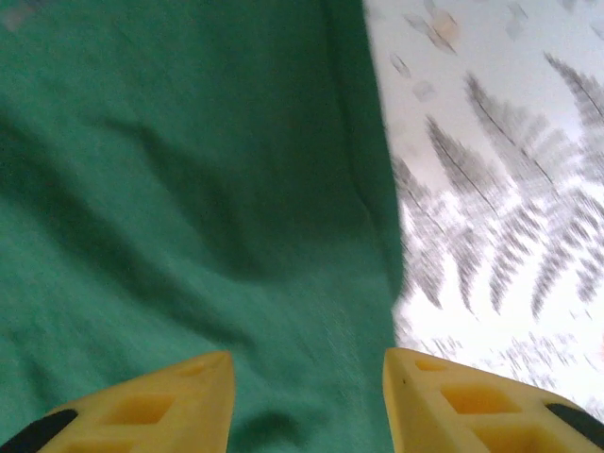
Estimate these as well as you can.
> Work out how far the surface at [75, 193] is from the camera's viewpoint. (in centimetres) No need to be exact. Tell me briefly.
From the lens, the surface at [75, 193] is about 12 cm away.
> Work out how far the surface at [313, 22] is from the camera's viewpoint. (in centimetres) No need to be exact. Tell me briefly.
From the lens, the surface at [313, 22] is about 12 cm away.
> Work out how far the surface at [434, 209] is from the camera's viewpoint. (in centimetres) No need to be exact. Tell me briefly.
From the lens, the surface at [434, 209] is about 14 cm away.
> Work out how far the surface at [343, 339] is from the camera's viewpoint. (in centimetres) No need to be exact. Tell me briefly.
From the lens, the surface at [343, 339] is about 15 cm away.
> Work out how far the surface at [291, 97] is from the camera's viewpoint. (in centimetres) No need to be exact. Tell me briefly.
From the lens, the surface at [291, 97] is about 12 cm away.
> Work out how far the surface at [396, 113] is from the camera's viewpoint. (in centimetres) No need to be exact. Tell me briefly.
From the lens, the surface at [396, 113] is about 13 cm away.
